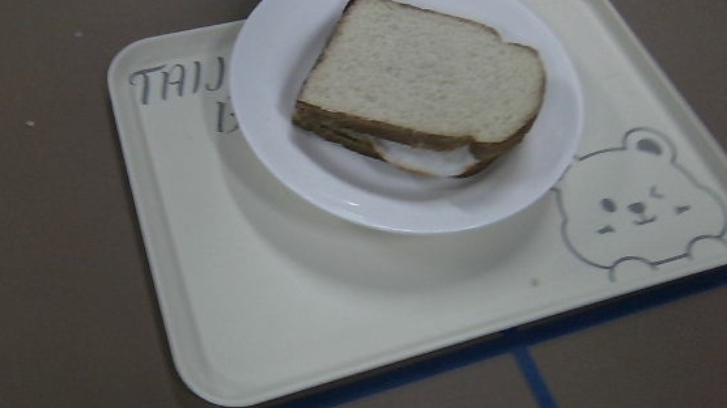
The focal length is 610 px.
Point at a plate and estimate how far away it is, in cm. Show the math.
Pixel: (284, 35)
Opposite edges: (232, 96), (581, 96)
Size in the image = 581 − 232 = 349 px
Physical size ≈ 22.3 cm
Depth = focal length × physical size ÷ size in the image = 610 × 22.3 ÷ 349 = 39.0 cm
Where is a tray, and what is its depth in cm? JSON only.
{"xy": [284, 297], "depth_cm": 36.0}
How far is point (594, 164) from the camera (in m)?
0.390
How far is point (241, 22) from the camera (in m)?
0.447
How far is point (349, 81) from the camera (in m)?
0.383
